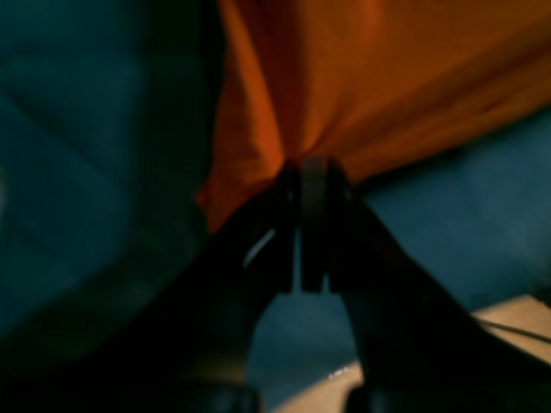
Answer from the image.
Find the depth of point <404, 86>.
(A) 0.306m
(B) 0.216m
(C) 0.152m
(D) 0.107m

(C) 0.152m

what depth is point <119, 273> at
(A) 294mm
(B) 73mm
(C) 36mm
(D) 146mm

(D) 146mm

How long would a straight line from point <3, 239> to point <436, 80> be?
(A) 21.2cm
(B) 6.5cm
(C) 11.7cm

(A) 21.2cm

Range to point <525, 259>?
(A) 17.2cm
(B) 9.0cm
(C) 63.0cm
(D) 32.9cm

(A) 17.2cm

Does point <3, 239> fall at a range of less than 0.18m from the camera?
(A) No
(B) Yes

(B) Yes

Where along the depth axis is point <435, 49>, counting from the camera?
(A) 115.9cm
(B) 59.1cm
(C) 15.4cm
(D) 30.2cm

(C) 15.4cm

